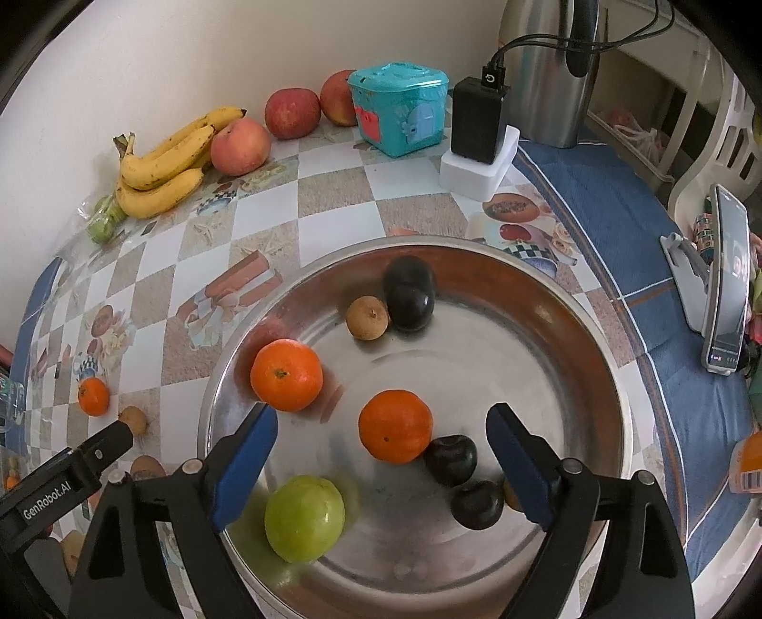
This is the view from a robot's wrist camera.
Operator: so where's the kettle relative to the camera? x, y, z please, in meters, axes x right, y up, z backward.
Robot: (0.197, 0.257, -0.237)
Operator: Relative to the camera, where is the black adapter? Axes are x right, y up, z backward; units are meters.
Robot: (0.075, 0.151, -0.168)
